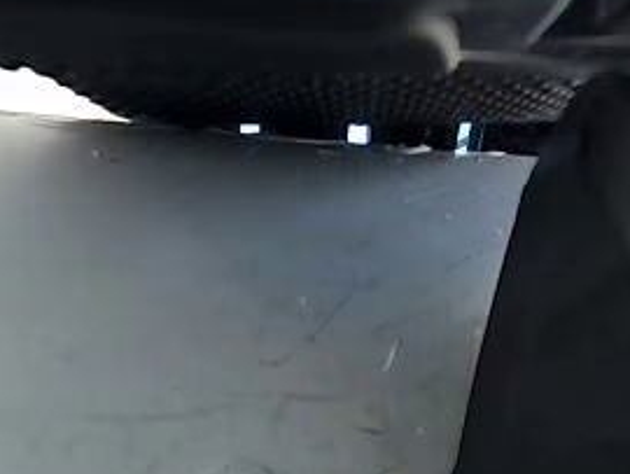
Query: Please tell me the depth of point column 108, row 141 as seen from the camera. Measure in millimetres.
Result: 85
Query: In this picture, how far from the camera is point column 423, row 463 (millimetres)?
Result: 72
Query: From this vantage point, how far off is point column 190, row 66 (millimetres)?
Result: 67
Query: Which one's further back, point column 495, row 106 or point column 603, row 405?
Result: point column 495, row 106
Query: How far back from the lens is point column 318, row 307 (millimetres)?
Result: 75
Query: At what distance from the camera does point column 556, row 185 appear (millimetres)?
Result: 58
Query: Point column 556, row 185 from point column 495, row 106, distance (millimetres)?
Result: 17
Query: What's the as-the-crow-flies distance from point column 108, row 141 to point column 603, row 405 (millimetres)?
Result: 62
